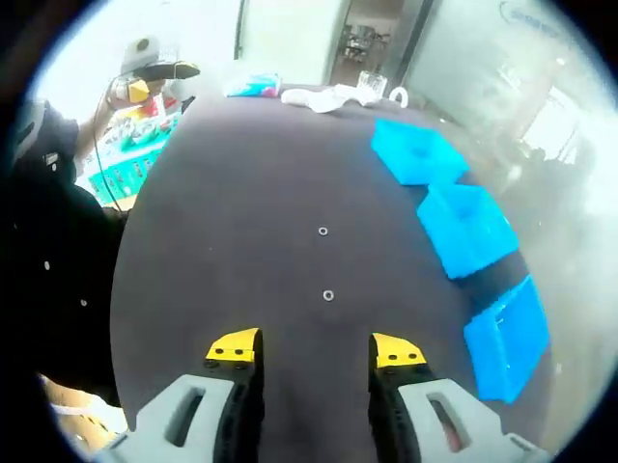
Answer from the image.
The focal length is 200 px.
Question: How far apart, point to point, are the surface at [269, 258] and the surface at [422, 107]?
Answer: Approximately 70.9 centimeters.

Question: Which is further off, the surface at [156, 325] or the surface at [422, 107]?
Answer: The farther one is the surface at [422, 107].

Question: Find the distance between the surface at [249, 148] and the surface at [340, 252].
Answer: Best guess: 21.0 centimeters.

